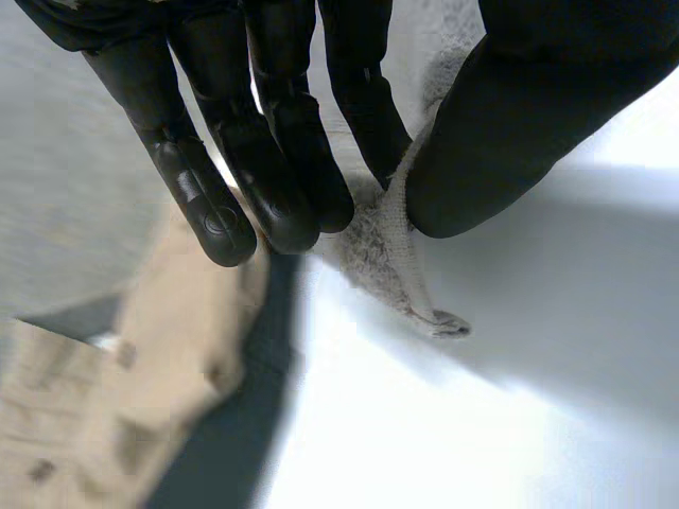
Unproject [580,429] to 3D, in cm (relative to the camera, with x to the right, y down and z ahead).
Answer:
(9.2, 6.6, 15.9)

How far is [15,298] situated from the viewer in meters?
0.587

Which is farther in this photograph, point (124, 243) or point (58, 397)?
point (124, 243)

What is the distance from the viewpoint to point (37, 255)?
1.939 feet

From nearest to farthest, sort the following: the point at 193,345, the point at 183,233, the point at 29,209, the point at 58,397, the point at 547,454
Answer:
the point at 547,454 < the point at 193,345 < the point at 183,233 < the point at 58,397 < the point at 29,209

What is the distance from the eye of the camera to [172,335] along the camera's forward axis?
0.237 meters

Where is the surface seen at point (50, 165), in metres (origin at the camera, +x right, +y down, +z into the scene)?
(-0.408, -0.130, 0.580)

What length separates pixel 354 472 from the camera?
211 mm

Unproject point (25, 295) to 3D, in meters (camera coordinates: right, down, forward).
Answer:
(-0.452, 0.054, 0.592)

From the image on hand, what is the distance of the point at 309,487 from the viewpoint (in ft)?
0.733

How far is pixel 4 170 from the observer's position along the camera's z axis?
0.555 meters

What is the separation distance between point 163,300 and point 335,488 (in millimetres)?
147

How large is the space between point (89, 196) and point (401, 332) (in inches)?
22.55

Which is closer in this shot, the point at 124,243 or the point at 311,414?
the point at 311,414

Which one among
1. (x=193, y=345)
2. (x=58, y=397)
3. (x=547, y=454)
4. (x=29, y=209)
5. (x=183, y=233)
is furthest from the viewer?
(x=29, y=209)

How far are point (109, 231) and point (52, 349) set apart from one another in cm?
25.8

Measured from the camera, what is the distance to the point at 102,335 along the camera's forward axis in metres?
0.449

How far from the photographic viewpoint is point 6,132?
0.549m

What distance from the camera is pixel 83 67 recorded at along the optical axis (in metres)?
0.579

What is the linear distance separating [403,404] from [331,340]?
0.060 metres

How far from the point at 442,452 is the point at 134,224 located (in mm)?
605

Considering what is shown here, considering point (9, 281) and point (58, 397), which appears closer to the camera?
point (58, 397)
